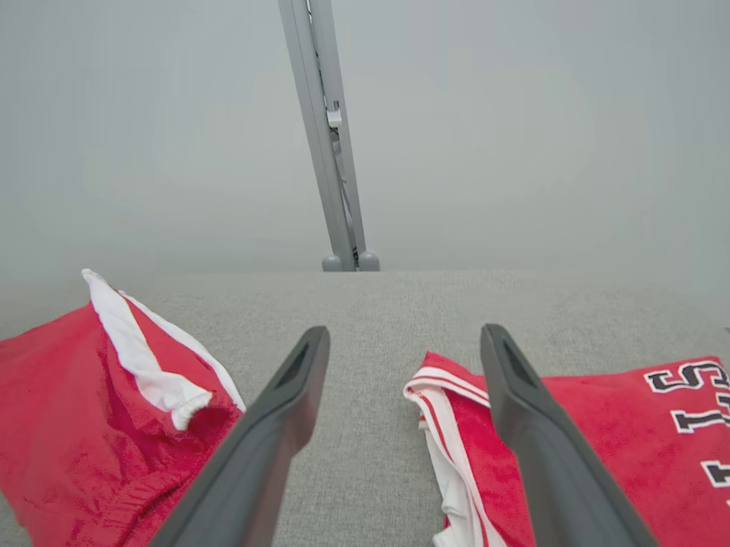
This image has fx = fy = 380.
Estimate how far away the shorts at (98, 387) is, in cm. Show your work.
True size ≈ 15.5 cm
Edges: (12, 507), (153, 313)
Apparent size = sqrt((153 - 12)^2 + (507 - 313)^2) = 240 px
Distance = focal length * true size / apparent size = 380 * 15.5 / 240 = 24.5 cm
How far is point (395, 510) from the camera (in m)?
0.201
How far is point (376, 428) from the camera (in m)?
0.243
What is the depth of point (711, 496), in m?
0.171
